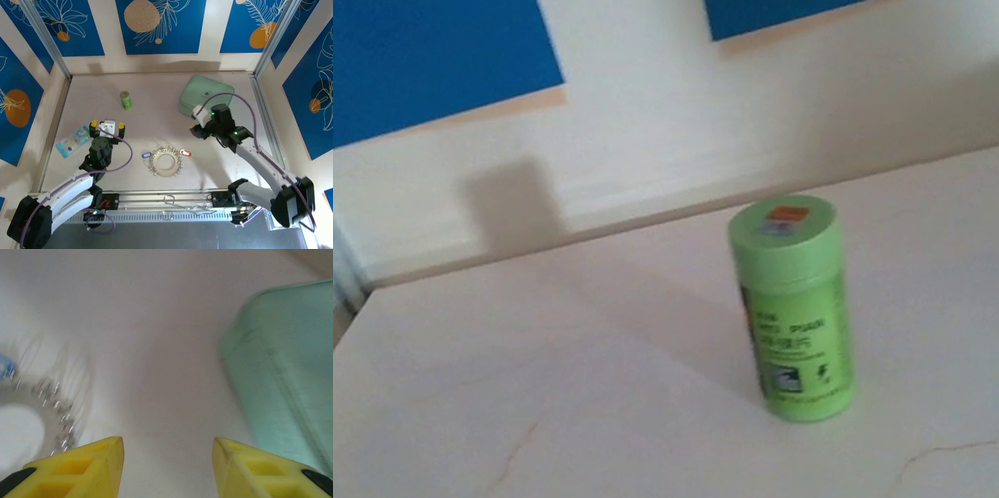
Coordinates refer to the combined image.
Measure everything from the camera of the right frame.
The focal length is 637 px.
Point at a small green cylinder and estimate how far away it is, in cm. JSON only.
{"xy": [791, 307], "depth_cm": 28.5}
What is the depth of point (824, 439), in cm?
31.6
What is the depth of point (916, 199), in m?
0.477
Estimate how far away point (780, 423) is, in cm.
33.1
